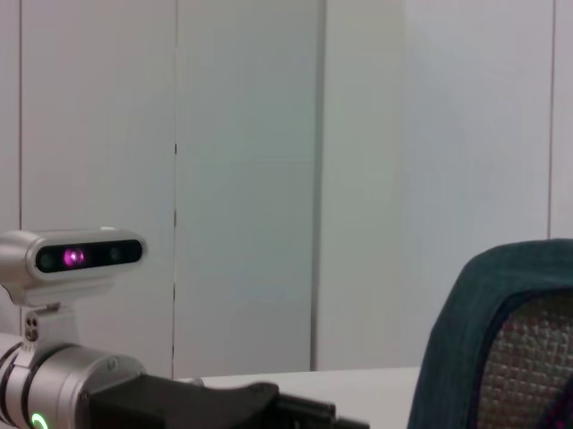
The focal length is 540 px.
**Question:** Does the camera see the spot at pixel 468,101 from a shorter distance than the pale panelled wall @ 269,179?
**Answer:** Yes.

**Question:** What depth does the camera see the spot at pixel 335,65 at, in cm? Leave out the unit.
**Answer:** 106.7

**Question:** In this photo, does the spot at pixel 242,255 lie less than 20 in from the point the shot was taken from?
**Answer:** No.

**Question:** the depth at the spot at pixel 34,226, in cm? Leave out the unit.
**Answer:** 105.3

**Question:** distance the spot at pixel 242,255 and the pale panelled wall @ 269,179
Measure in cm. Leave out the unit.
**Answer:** 17.0

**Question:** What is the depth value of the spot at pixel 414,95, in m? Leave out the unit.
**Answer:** 0.825

